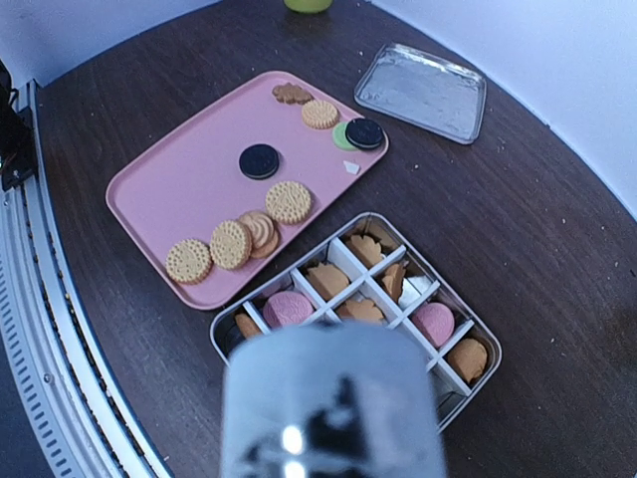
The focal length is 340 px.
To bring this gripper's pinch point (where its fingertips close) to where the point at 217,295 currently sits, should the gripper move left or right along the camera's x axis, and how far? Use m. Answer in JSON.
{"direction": "left", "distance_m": 0.103}

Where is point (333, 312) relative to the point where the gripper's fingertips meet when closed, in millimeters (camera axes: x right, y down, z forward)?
(7, 6, 175)

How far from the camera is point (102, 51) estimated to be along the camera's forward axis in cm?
54.7

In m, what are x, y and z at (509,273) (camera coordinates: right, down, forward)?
(0.211, 0.042, 0.343)

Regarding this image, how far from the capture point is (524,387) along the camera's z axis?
28.5 centimetres

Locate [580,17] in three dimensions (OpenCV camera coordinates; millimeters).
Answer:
(391, -333, 332)

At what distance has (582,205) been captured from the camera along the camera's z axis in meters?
0.400

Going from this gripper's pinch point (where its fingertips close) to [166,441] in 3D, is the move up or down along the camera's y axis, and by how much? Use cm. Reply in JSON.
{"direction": "down", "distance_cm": 13.2}

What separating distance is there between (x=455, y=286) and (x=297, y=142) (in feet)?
0.812

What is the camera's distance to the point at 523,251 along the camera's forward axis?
357 millimetres

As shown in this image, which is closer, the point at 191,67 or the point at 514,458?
the point at 514,458

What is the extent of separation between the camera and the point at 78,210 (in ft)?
1.135

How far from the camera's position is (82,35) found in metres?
0.487

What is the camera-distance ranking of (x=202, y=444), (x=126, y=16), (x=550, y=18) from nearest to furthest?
(x=202, y=444) → (x=550, y=18) → (x=126, y=16)

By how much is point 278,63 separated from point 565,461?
663 mm

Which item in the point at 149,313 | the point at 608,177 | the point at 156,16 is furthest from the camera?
the point at 156,16

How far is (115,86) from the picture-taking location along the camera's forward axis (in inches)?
17.84

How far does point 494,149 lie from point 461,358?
0.309 meters

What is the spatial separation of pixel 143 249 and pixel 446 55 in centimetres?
58.5

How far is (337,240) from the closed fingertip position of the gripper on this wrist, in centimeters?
20.4

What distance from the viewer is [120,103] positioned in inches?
17.05

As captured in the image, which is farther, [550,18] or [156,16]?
[156,16]

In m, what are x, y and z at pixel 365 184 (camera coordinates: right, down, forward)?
(0.049, -0.060, 0.383)

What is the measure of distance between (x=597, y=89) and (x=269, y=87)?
51.8cm

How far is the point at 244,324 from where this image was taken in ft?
0.882

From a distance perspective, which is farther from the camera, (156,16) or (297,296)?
(156,16)

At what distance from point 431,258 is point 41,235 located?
1.559 feet
